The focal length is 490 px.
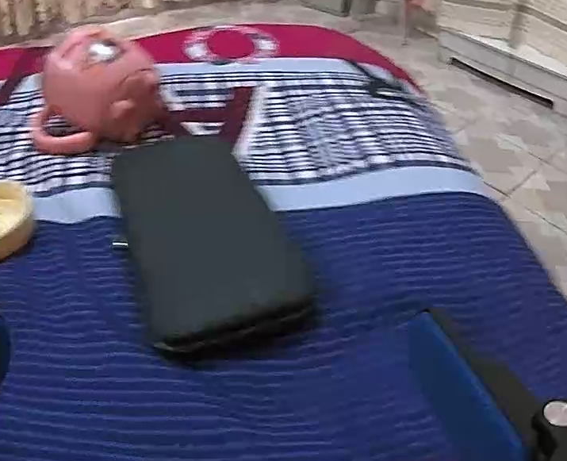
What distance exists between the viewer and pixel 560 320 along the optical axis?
229 mm

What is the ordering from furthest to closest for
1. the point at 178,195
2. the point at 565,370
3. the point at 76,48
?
the point at 76,48, the point at 178,195, the point at 565,370

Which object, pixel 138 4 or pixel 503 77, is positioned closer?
pixel 503 77

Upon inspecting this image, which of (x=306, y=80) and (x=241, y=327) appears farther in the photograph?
(x=306, y=80)

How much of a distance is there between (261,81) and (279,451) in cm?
30.6

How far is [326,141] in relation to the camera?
0.33 metres

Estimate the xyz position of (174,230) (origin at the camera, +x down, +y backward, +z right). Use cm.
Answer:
(0.0, -24.3, -5.5)

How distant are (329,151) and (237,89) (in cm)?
10.9

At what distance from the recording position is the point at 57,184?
0.946 ft

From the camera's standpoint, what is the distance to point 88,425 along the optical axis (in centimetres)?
17.1

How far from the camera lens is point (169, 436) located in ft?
0.56

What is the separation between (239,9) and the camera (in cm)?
251.2

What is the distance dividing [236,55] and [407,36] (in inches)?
83.56

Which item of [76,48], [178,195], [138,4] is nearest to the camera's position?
[178,195]

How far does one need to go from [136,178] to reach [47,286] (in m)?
0.08

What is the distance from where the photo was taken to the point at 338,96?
0.39 metres

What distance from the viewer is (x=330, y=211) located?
0.28 metres

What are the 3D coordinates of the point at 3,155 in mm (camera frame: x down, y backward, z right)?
(-50, -309, -201)

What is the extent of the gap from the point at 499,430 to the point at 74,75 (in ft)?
1.04

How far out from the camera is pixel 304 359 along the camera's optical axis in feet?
0.68

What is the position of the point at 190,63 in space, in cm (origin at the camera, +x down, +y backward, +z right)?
(-14.6, -40.7, -8.0)

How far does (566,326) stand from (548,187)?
122.9 centimetres
